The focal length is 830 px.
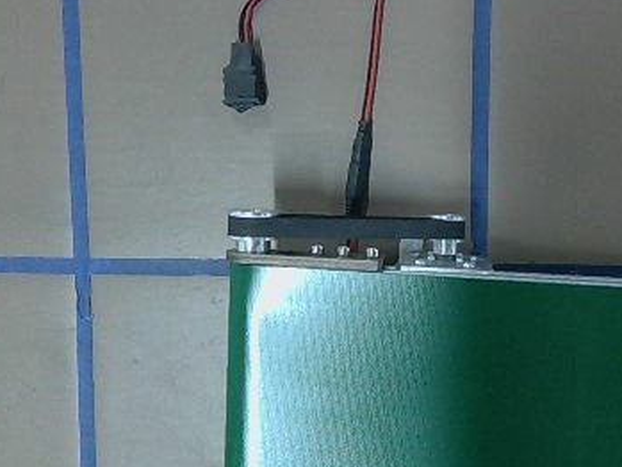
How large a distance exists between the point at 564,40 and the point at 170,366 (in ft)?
0.989

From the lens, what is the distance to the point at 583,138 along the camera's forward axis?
1.507 ft

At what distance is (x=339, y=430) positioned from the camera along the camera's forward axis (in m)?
0.425

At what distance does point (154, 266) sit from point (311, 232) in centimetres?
12.6

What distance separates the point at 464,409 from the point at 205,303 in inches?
6.83

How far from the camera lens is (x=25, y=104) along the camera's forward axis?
1.669 ft

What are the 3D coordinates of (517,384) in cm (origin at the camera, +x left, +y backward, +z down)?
(-10.4, -40.8, 7.6)

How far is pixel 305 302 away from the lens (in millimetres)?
421

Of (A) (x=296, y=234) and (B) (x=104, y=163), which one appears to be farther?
(B) (x=104, y=163)

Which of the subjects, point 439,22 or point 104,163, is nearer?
point 439,22

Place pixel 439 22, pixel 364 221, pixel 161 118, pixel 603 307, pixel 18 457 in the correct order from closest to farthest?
pixel 603 307 → pixel 364 221 → pixel 439 22 → pixel 161 118 → pixel 18 457

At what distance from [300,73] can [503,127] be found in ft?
0.398

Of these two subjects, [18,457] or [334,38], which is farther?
[18,457]

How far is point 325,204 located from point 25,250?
185 mm

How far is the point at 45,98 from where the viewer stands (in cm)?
50.6

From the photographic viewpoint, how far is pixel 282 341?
0.425 m

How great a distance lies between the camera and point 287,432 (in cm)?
42.9

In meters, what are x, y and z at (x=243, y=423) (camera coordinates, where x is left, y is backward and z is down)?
(0.035, -0.433, 0.098)

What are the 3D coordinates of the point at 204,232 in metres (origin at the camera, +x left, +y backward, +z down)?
(0.063, -0.500, -0.001)

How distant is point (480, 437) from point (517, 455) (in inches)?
0.82

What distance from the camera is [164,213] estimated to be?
50.2cm

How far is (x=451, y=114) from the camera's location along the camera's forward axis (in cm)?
47.0

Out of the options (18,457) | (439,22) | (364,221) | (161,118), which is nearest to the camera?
(364,221)
